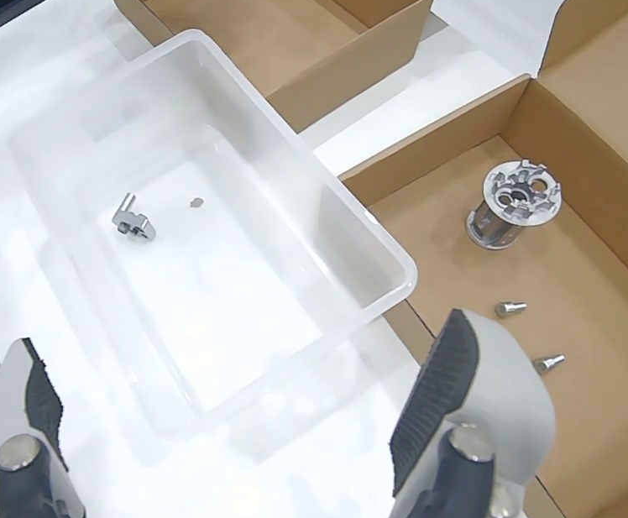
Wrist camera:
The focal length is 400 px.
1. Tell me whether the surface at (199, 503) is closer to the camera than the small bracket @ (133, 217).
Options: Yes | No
Yes
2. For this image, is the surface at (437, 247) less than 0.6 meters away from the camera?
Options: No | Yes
Yes
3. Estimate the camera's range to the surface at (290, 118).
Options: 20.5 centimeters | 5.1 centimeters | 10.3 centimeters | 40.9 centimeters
40.9 centimeters
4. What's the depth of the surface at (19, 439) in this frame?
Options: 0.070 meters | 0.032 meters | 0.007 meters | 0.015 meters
0.070 meters
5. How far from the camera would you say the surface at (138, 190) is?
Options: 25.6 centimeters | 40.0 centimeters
40.0 centimeters
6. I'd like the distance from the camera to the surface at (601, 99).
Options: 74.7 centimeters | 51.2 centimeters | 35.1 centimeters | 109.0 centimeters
35.1 centimeters
